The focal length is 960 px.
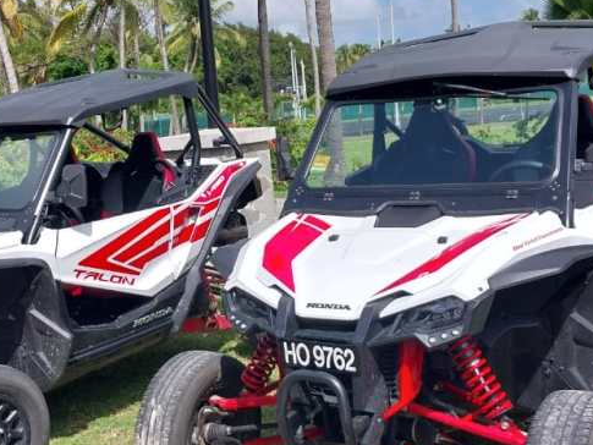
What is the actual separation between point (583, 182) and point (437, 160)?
755 millimetres

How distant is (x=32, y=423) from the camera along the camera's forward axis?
5269mm

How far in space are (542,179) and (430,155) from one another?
2.02ft

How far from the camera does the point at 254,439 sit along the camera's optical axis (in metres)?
4.84

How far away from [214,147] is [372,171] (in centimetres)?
337

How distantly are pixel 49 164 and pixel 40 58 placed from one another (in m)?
45.5

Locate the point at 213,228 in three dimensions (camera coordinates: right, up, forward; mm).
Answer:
(-641, -44, 7359)

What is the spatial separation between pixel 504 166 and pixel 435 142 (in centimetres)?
41

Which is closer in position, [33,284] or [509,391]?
[509,391]

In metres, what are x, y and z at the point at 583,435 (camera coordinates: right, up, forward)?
(1.12, -0.83, 3.73)

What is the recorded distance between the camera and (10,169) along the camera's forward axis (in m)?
6.38

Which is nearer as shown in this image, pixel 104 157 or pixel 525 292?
pixel 525 292

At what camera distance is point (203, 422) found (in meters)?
4.69

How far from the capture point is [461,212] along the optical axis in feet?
15.6

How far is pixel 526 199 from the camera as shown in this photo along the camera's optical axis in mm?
4663

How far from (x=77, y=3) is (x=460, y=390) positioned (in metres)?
38.0

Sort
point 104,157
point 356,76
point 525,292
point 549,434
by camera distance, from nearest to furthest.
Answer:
1. point 549,434
2. point 525,292
3. point 356,76
4. point 104,157

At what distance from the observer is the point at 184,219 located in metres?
7.08

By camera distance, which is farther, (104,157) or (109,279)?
(104,157)

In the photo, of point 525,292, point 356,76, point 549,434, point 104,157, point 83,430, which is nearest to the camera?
point 549,434

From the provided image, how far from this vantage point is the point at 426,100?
16.9 feet

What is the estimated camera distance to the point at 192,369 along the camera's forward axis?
4.62 meters

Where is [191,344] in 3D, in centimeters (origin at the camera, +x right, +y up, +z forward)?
(-90, -104, 814)
